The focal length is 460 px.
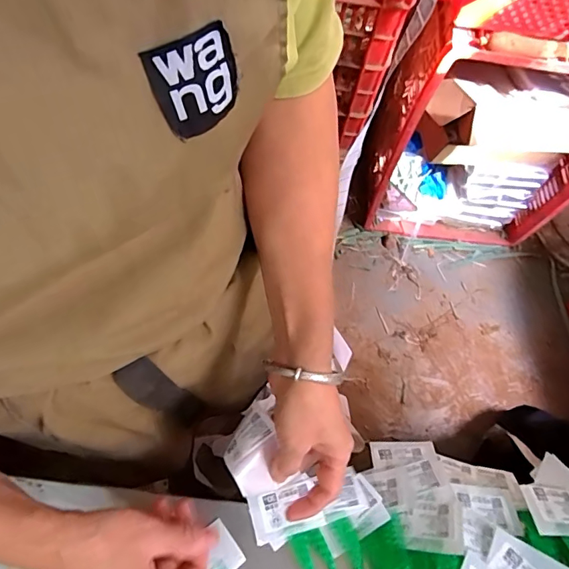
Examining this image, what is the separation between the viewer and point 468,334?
1.412 metres

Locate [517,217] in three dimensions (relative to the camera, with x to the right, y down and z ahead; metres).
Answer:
(0.698, -0.206, 1.445)

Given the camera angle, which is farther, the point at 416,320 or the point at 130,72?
the point at 416,320

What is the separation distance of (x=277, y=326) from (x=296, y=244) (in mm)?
67

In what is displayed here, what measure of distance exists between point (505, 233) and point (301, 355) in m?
1.357

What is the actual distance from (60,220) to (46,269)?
0.025 metres

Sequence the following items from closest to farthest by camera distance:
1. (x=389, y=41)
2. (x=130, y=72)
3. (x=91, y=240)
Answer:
(x=130, y=72) < (x=91, y=240) < (x=389, y=41)

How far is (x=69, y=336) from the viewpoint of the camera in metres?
0.241

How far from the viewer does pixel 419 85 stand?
104.6cm

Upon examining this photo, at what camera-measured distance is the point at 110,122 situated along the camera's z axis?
183 millimetres

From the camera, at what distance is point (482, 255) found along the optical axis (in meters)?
1.509

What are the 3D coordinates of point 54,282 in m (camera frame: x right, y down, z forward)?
(-0.110, -0.001, 0.211)

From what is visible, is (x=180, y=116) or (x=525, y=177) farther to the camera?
(x=525, y=177)

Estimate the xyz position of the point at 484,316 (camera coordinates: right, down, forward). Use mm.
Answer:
(594, 94, 1436)

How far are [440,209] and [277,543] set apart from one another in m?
1.185

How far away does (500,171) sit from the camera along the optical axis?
128.5 cm

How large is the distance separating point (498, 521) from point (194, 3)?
1.502 feet

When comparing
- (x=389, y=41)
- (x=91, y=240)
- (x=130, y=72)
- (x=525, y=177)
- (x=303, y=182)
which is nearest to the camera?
(x=130, y=72)

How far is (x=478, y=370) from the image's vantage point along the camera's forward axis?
1359 mm

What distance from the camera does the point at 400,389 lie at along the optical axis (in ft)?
4.375

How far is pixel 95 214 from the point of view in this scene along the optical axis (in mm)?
201

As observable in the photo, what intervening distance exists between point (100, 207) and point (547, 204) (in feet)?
4.676
